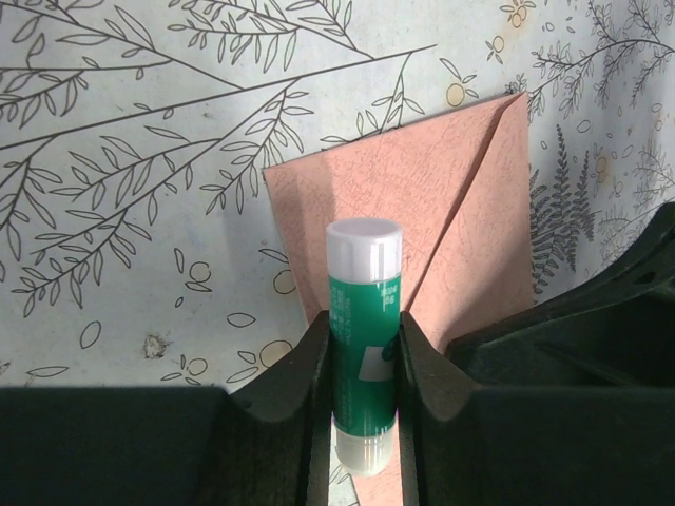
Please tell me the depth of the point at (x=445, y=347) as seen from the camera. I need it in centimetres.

18.5 cm.

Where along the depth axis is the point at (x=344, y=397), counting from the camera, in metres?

0.124 m.

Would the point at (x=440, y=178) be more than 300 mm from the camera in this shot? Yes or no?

No.

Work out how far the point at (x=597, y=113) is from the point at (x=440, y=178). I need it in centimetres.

10.2 cm.

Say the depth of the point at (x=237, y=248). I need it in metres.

0.132 m.

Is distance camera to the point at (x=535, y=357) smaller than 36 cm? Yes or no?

Yes.

